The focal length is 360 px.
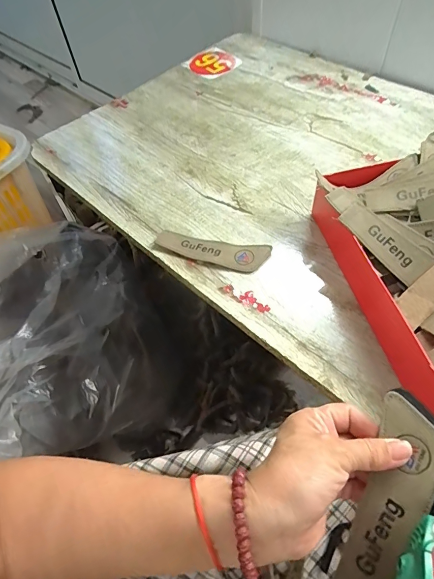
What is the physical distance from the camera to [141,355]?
800mm

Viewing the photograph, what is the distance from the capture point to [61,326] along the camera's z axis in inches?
28.95

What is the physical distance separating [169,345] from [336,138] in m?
0.553

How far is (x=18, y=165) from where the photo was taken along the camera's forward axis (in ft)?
3.175

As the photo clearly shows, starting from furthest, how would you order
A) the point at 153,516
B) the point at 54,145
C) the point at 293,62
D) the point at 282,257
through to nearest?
the point at 293,62, the point at 54,145, the point at 282,257, the point at 153,516

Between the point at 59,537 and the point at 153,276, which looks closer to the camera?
the point at 59,537

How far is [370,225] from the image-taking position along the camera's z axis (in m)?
0.418

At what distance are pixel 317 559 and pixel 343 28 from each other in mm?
933

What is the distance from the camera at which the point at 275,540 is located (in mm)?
222

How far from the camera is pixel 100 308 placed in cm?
80.7

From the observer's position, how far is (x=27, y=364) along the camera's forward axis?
27.28 inches

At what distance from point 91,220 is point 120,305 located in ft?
1.658

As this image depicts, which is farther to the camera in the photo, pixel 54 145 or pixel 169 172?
pixel 54 145

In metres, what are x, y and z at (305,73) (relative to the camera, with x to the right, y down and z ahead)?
(0.190, -0.463, 0.779)

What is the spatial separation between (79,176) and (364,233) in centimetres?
47.3

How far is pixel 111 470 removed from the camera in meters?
0.266

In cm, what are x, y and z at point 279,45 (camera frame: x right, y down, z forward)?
(14.9, -58.0, 86.6)

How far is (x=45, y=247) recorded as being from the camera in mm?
834

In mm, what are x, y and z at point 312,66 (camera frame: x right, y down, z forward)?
(207, -482, 790)

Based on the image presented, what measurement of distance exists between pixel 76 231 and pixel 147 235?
0.404 meters

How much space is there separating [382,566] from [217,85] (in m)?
0.822

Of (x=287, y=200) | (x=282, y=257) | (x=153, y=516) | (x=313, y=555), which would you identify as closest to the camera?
(x=153, y=516)

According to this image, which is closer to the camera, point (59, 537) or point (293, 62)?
point (59, 537)
